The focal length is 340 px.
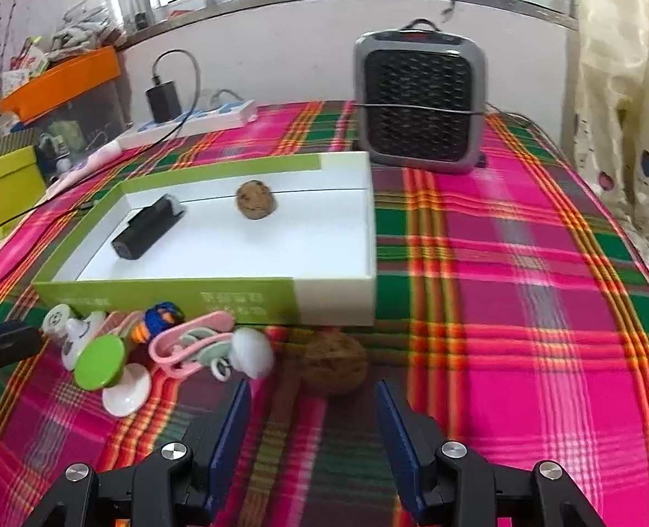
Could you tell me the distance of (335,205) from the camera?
0.862 ft

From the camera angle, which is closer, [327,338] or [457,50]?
[327,338]

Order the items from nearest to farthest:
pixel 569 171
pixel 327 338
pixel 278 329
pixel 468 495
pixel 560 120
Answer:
1. pixel 468 495
2. pixel 327 338
3. pixel 278 329
4. pixel 569 171
5. pixel 560 120

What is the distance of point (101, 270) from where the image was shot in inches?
9.28

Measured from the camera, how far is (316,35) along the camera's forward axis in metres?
0.514

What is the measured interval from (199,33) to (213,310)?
62.6 cm

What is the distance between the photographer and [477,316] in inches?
6.81

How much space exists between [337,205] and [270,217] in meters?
0.052

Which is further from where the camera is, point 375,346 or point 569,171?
point 569,171

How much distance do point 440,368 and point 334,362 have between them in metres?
0.055

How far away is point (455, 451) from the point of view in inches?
2.82

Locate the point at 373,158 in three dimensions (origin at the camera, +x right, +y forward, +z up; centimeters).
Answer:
(4.7, 30.7, 10.0)

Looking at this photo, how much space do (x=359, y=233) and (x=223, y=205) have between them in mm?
126

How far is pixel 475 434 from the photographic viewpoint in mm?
124

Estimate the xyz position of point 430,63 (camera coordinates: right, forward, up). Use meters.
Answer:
(0.087, 0.232, 0.166)

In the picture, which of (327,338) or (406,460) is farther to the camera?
(327,338)

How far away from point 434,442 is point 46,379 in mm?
233

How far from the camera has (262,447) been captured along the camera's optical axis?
129mm

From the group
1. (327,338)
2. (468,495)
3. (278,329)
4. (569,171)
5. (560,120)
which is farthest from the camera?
(560,120)

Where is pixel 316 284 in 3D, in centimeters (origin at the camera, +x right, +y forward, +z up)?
(-0.4, 15.5, -1.0)

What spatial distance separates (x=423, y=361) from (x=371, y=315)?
3.5 cm

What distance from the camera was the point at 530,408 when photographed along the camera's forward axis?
0.422 feet

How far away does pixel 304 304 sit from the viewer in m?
0.164
